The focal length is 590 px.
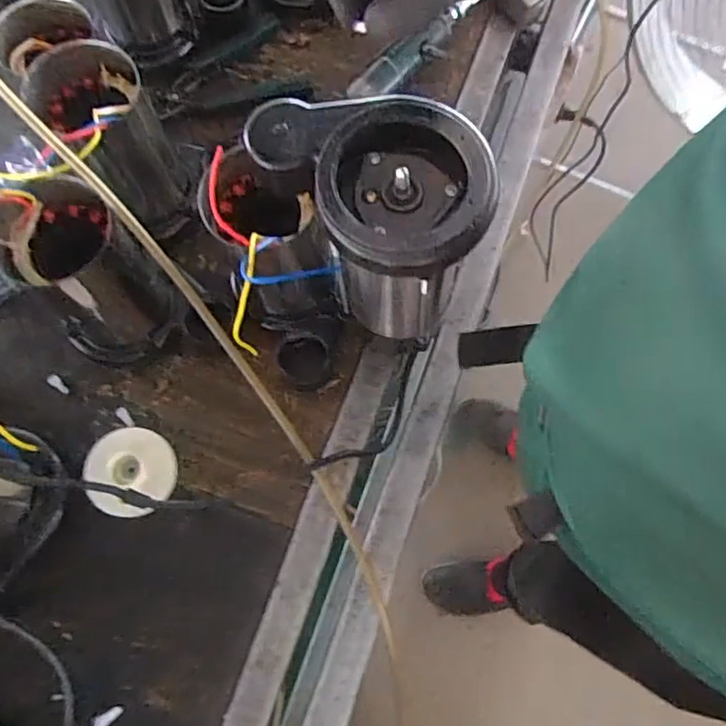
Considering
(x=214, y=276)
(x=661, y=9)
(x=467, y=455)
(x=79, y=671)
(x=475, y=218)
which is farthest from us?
(x=467, y=455)

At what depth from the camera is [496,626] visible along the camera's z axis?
1.189m

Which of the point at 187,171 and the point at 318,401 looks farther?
the point at 187,171

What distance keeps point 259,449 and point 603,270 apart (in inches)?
14.41

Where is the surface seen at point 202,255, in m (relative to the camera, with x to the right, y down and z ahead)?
(-0.169, -0.113, 0.628)

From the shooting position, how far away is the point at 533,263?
57.00 inches

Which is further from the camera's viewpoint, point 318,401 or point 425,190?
point 318,401

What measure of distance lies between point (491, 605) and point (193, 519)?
88.5 centimetres

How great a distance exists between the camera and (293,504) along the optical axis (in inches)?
21.69

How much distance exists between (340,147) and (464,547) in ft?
3.531

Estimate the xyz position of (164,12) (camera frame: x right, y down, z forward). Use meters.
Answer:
(-0.213, -0.377, 0.652)

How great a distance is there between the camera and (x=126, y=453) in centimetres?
55.1

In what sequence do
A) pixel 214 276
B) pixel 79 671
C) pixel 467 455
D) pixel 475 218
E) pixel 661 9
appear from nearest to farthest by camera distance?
pixel 475 218
pixel 79 671
pixel 214 276
pixel 661 9
pixel 467 455

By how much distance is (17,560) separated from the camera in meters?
0.511

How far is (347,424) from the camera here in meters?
0.573

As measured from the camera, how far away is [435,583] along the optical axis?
123.0 cm

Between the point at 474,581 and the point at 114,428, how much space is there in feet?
2.957

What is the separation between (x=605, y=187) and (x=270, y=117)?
111.0 cm

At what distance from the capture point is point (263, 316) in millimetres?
578

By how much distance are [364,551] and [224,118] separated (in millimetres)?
500

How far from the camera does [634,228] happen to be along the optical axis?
0.981 feet

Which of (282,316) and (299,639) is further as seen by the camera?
(282,316)

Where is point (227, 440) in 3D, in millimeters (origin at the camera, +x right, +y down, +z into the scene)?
(-131, 75, 571)
